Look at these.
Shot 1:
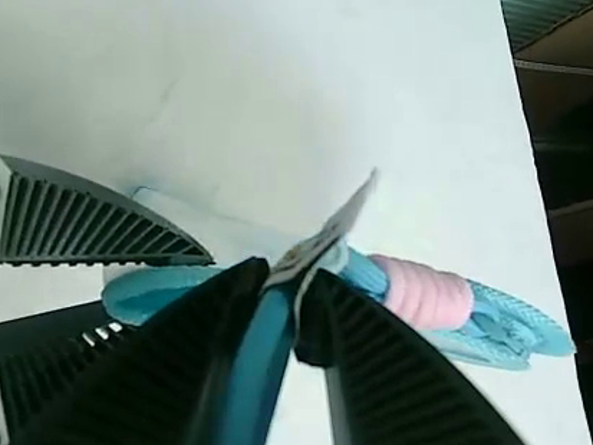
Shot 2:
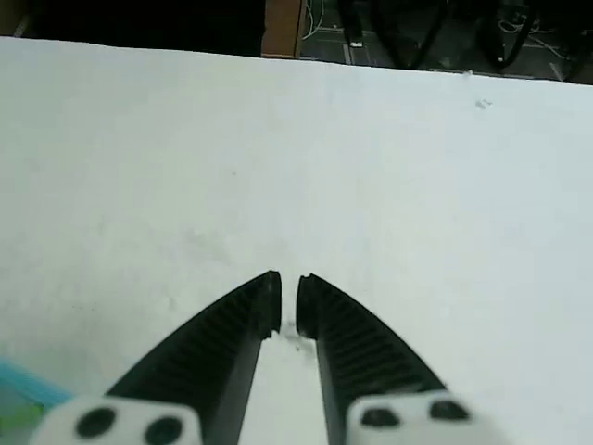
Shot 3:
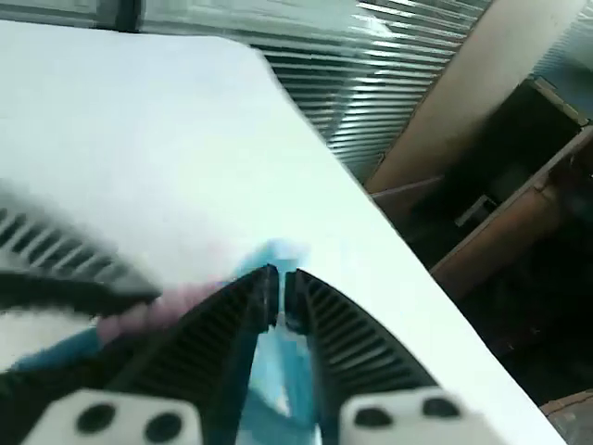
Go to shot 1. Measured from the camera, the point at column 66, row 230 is 15.5 cm away.
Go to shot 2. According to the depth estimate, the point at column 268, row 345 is 29.3 cm from the camera.
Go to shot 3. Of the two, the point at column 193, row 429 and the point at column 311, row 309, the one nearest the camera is the point at column 193, row 429.
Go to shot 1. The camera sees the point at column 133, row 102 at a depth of 37.2 cm.
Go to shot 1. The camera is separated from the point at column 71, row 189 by 15.2 cm.
